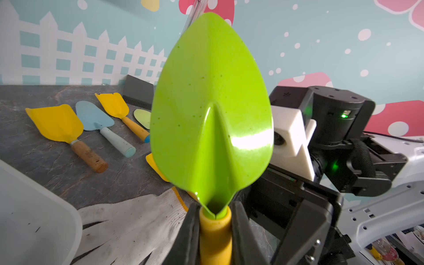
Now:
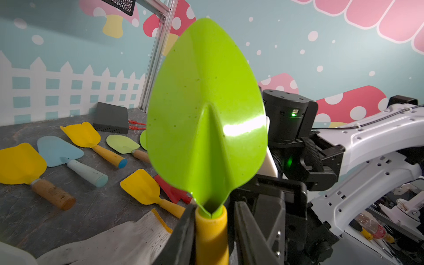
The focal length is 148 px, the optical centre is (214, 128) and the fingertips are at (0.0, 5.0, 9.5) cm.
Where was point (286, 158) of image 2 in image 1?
[330, 160]
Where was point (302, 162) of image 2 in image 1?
[349, 165]
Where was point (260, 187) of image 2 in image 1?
[305, 192]
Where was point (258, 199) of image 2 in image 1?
[302, 204]
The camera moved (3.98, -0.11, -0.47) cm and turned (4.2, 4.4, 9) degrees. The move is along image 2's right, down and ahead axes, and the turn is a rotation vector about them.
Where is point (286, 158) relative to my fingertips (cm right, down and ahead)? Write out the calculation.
Match in image 1: (330, 160)
Lens distortion: small
With the camera's turn undone = (330, 160) rotated by (-4.2, -4.4, -9) degrees = (318, 152)
Shift in x = 318 - 286 = 32 px
Pixels from centre = 318 - 214 = 104 px
Depth = (focal length · move right - pixels from centre · move ahead) / shift = (148 · 3.98 - 104 · (-0.47)) / 32 = (589.04 - (-48.88)) / 32 = 637.92 / 32 = 19.9 cm
Right of the camera ≈ 9.7 cm
Down from the camera ≈ 3.8 cm
From the fingertips = (right, down, depth) - fingertips = (9.7, 3.8, 19.9) - (0.0, 5.0, 9.5) = (9.7, -1.2, 10.4) cm
Between the fingers? no
